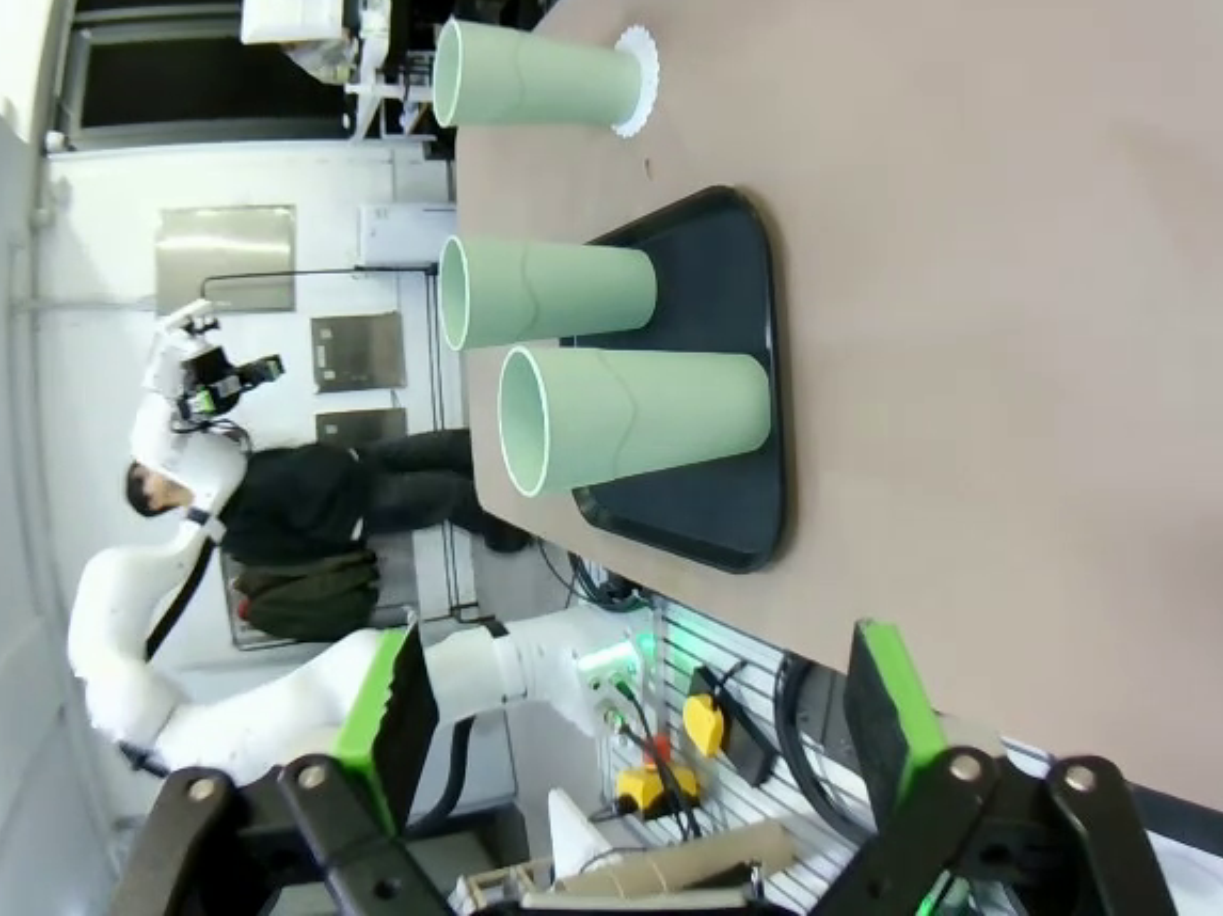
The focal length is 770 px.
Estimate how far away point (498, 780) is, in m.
4.47
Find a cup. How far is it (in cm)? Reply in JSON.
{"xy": [588, 415], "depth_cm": 41.5}
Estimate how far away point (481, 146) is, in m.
1.00
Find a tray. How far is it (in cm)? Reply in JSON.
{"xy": [716, 511], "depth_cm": 55.6}
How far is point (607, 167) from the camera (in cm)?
67.2
